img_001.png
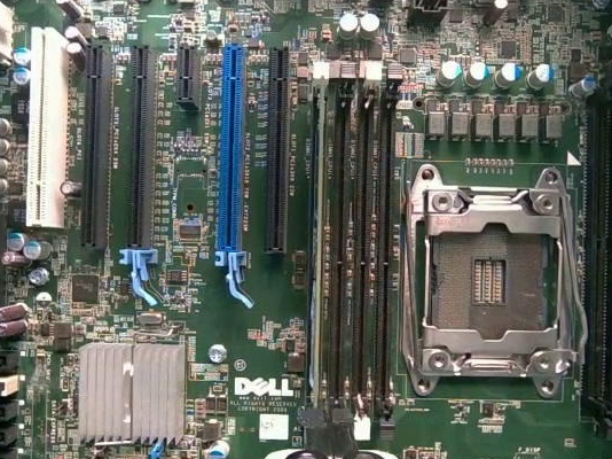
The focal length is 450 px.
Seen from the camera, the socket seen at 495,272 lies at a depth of 20 cm.
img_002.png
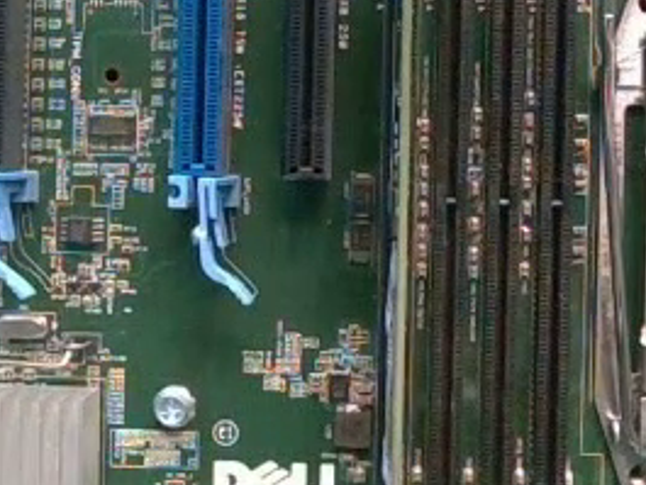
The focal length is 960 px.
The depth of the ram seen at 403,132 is 18 cm.
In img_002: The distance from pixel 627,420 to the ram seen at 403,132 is 7 cm.
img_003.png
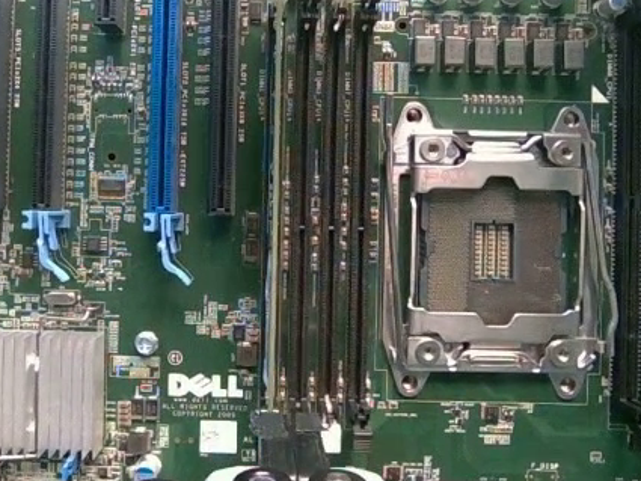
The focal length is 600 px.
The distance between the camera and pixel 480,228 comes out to 22 cm.
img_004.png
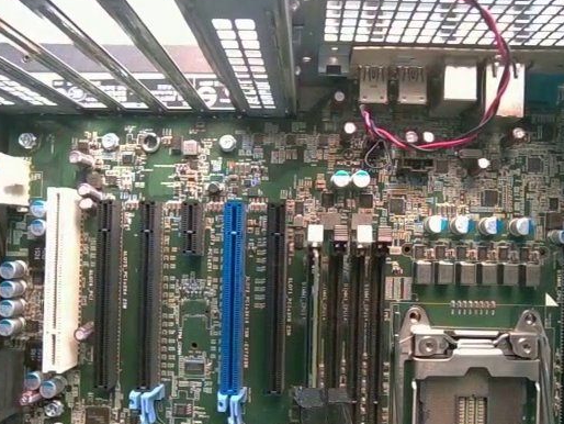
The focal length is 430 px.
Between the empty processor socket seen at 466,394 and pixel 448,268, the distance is 6 cm.
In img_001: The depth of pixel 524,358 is 20 cm.
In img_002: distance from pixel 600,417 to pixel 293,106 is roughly 9 cm
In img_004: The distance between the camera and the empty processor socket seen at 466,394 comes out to 20 cm.
